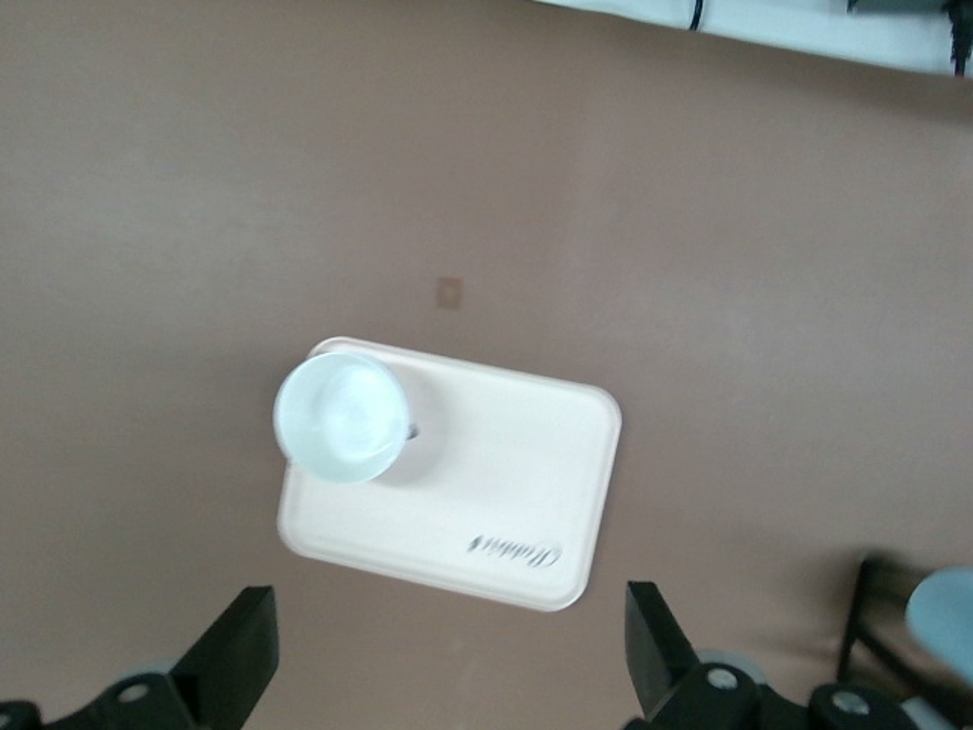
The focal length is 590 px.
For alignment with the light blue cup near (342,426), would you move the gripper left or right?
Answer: Easy: left.
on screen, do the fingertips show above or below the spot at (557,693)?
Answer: The fingertips appear above the spot at (557,693) in the image.
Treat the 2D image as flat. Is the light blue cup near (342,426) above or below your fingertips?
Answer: In the 2D image, the light blue cup near (342,426) is above the fingertips.
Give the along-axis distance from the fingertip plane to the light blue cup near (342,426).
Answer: 39.6 cm ahead.
